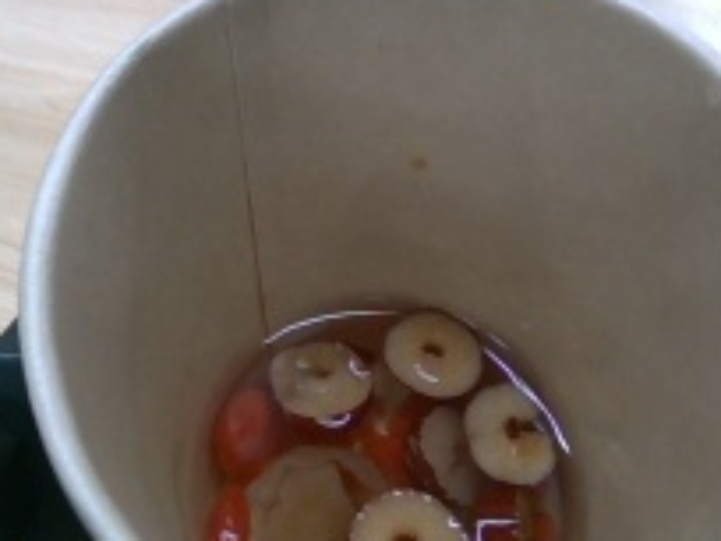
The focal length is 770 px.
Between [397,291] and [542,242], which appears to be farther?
[397,291]

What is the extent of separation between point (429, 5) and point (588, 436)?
7.3cm

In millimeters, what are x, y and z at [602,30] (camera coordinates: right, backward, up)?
(29, -91, 29)

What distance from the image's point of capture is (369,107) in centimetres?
11.0

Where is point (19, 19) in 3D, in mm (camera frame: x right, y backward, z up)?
(-134, -291, 99)

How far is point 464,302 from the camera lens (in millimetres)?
150

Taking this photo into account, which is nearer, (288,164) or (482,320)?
(288,164)

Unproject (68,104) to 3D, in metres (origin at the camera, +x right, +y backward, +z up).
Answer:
(-0.102, -0.262, 0.058)

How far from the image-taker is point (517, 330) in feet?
0.473

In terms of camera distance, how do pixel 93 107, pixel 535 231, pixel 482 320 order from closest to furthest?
pixel 93 107, pixel 535 231, pixel 482 320

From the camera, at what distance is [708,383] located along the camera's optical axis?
8.9cm

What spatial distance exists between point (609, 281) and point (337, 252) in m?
0.050

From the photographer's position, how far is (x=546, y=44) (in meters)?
0.096

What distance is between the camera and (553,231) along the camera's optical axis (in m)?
0.118

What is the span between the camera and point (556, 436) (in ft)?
0.450

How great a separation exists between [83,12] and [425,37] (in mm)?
242

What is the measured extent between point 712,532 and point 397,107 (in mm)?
66

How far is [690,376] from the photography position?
0.093m

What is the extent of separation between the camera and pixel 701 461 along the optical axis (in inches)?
3.41

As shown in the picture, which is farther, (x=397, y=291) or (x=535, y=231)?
(x=397, y=291)

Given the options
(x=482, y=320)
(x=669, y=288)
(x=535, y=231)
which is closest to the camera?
(x=669, y=288)

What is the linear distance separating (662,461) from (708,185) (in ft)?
0.111

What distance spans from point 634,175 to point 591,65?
1.5 cm
